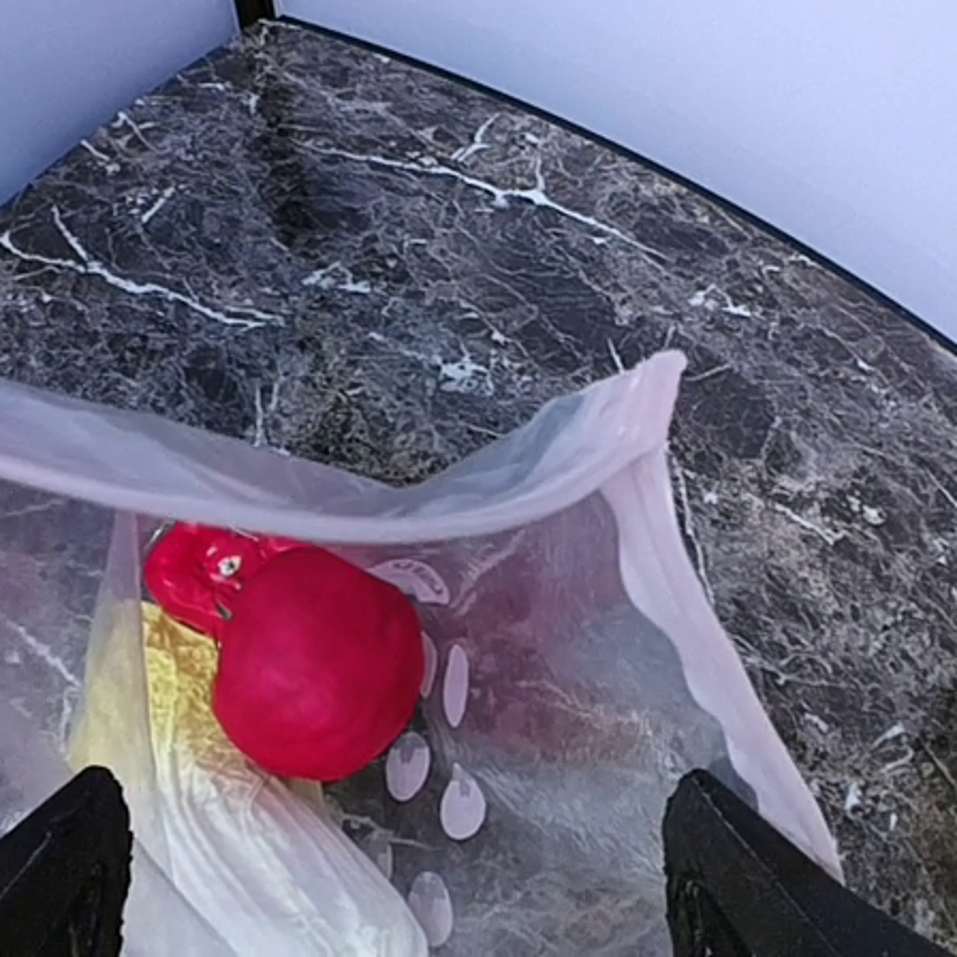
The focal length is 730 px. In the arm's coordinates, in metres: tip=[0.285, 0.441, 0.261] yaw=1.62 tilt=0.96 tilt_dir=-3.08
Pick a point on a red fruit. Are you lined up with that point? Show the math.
Red fruit: at (321, 652)
Where the gripper would land if it went straight down: (410, 820)
Offset right in the image ≈ -0.028 m
Offset up in the image ≈ 0.054 m
Image right, in the arm's axes = (cos(yaw), sin(yaw)) = (cos(1.62), sin(1.62)) = (-0.049, 0.999)
Image up, in the arm's axes = (-sin(yaw), cos(yaw)) = (-0.999, -0.049)
Move = offset right × image right + offset up × image up = -0.028 × (-0.049, 0.999) + 0.054 × (-0.999, -0.049) = (-0.053, -0.031) m
Target = tip + move = (0.285, 0.441) + (-0.053, -0.031) = (0.232, 0.410) m
Distance to move = √((-0.053)² + (-0.031)²) = 0.061 m
Lined up (within 0.02 m)? 0.061 ≥ 0.02, so no
